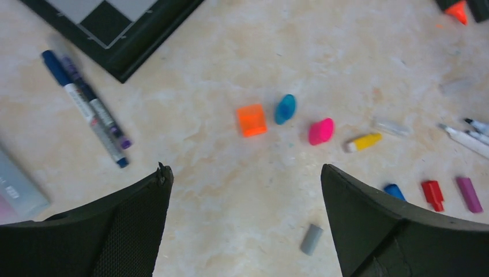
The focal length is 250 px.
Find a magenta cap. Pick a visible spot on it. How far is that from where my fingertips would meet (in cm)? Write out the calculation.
Where the fingertips would meet: at (248, 171), depth ≈ 14.9 cm
Magenta cap: at (321, 130), depth ≈ 24.9 cm
Forward = object depth − fingertip depth = 24.9 − 14.9 = 10.0 cm
Right of the fingertips ≈ 7.3 cm
Down from the fingertips ≈ -2.8 cm
Distance = √(forward² + right² + down²) = √(10.0² + 7.3² + (-2.8)²) = 12.7 cm
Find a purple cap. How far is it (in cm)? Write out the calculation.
Pixel: (464, 182)
Edges: (461, 177), (477, 212)
Apparent size = √((477 − 461)² + (212 − 177)²) = 38 px
True size ≈ 4.2 cm
Distance = focal length × true size / apparent size = 250 × 4.2 / 38 = 27.6 cm
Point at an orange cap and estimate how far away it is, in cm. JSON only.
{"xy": [457, 11], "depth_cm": 30.9}
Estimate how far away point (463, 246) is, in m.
0.050
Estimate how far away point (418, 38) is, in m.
0.312
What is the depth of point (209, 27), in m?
0.282
